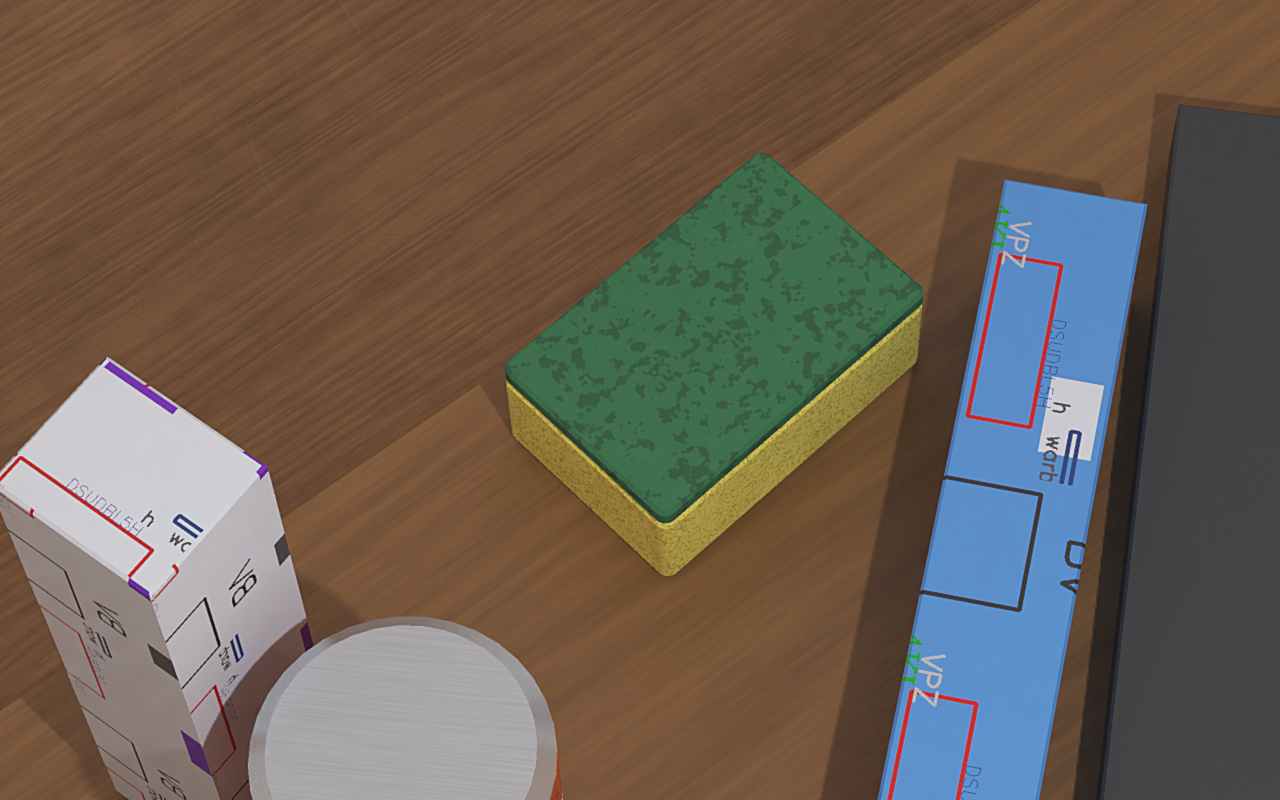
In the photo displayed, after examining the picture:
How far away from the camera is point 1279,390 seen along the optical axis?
0.904 m

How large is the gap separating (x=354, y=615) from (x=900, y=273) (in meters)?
0.164

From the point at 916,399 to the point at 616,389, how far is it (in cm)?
8.7

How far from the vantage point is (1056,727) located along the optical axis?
2.918 ft

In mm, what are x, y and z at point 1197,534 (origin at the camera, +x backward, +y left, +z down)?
(-885, -138, 33)

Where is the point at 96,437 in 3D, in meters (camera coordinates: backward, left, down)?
(-0.742, 0.113, 0.008)

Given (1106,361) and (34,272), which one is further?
(34,272)

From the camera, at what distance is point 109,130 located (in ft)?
6.366

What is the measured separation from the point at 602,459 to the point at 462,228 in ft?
3.372

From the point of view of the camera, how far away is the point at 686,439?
888mm

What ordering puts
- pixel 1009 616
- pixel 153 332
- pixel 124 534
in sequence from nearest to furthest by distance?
pixel 124 534
pixel 1009 616
pixel 153 332

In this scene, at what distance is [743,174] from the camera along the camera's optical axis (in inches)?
36.38

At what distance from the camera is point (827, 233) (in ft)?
3.002

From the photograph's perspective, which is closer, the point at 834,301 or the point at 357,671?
the point at 357,671

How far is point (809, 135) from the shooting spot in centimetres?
192.7

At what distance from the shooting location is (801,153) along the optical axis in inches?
75.67

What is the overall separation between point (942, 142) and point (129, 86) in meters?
1.051
